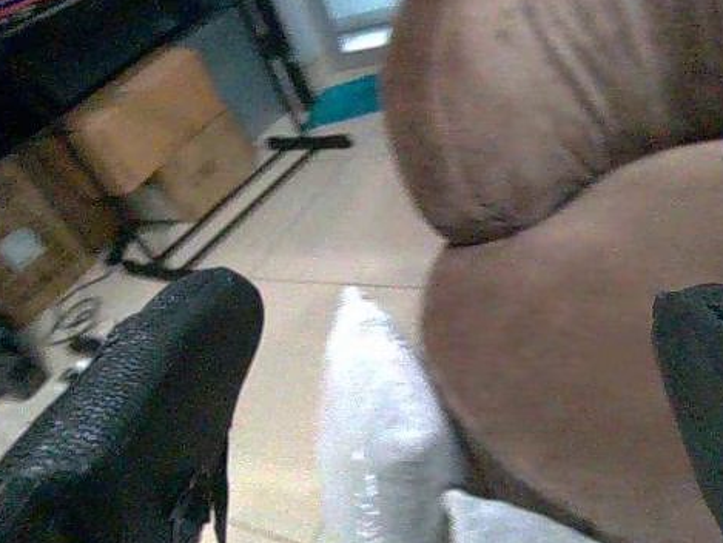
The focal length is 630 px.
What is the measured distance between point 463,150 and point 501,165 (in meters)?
0.05

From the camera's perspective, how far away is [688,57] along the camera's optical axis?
68.4 centimetres

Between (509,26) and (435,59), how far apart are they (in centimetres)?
9.1

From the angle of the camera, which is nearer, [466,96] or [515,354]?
[515,354]

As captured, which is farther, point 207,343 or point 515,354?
point 515,354

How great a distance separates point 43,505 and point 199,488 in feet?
0.08

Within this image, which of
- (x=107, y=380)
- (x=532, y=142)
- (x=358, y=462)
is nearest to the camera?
(x=107, y=380)

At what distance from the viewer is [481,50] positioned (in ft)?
2.13

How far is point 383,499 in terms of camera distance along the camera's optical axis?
59.2 centimetres

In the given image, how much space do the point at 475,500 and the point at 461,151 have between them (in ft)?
1.13

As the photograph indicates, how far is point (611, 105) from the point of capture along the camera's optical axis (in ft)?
2.34

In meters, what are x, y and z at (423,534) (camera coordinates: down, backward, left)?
(0.245, -0.591, -0.058)

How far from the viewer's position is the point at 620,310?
53.9 cm

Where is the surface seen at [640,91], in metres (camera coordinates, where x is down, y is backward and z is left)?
(-0.209, -0.710, -0.325)

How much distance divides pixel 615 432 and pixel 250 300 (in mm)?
450

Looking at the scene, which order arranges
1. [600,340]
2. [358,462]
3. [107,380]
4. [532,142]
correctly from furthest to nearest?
[532,142], [358,462], [600,340], [107,380]

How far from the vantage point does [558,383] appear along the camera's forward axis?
1.727 ft

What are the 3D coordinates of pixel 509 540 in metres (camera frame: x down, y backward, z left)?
(0.208, -0.485, -0.115)

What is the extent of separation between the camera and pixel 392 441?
561 mm

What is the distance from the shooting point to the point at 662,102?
28.20 inches

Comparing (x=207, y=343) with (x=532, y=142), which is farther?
(x=532, y=142)

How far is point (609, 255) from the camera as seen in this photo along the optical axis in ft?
1.98

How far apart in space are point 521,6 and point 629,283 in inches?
12.58
